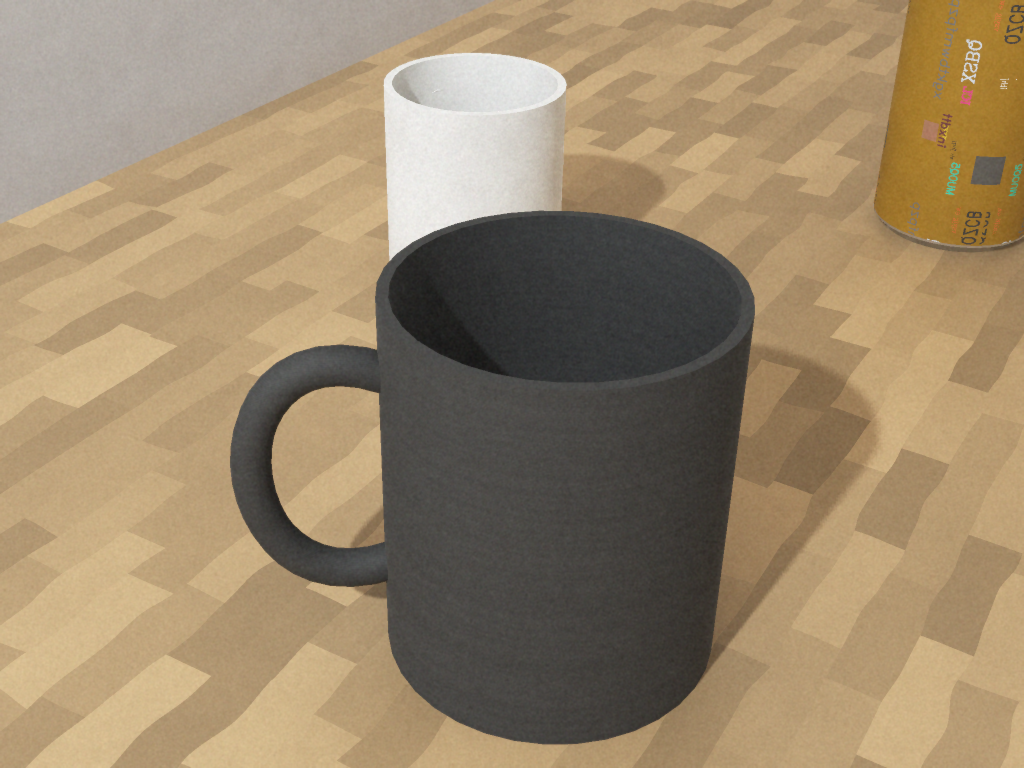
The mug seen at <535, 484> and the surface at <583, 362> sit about 0.087 m from each other.
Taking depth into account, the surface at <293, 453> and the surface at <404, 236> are 0.102 m apart.
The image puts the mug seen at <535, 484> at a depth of 0.291 m.
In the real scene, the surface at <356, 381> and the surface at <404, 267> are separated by 0.032 m, point to point.
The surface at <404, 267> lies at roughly 0.328 m from the camera.
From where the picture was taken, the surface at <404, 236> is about 0.495 m away.
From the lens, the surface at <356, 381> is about 0.315 m away.
